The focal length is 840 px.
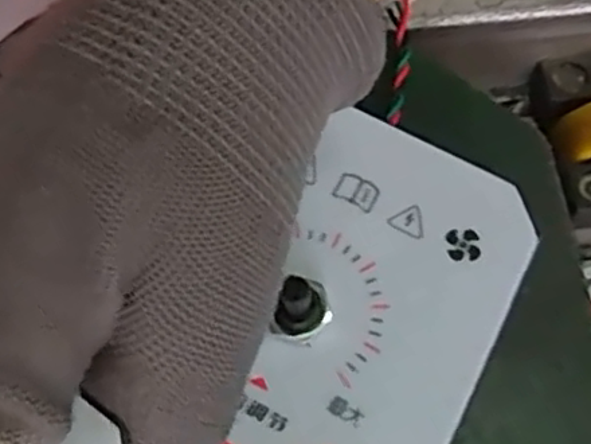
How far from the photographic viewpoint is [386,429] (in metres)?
0.18

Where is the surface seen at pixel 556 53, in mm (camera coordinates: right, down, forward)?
(84, -55, 272)

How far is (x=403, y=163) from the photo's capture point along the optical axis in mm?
197

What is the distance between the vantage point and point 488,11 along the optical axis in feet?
0.82

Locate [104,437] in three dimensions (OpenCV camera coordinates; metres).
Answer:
(-0.029, 0.032, 0.129)

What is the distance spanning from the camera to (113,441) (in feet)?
0.42

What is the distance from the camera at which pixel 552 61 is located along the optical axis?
27.5 cm

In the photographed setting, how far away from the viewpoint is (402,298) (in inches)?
7.35

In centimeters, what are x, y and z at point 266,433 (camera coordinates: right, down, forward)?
(-0.6, 4.3, 17.6)

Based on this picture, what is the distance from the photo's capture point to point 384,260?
190 millimetres

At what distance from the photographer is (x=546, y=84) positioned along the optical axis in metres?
0.27

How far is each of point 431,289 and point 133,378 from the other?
0.08 m

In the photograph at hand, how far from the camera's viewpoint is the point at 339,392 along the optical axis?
0.18m
